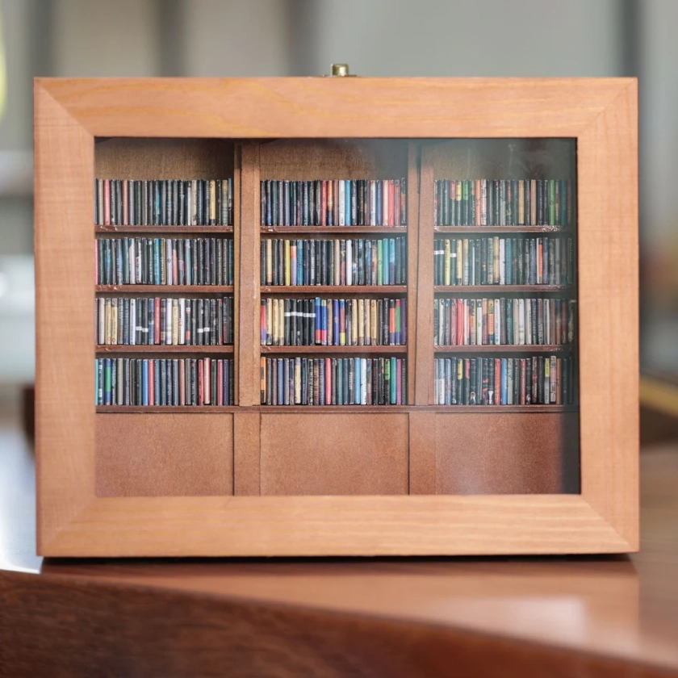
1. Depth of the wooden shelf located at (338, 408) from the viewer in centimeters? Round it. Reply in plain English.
38 cm from the camera.
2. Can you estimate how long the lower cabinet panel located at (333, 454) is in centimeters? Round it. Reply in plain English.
Somewhere around 5 cm.
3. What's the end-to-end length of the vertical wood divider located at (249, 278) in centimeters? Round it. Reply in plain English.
Estimated 9 cm.
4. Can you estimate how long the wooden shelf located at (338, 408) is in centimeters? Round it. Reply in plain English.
Around 16 cm, longest side.
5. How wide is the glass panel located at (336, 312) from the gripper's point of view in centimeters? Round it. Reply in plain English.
16 cm
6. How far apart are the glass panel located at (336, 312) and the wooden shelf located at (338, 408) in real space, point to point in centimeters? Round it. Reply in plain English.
Estimated: 3 cm.
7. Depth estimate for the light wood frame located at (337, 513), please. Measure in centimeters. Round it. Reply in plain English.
38 cm from the camera.
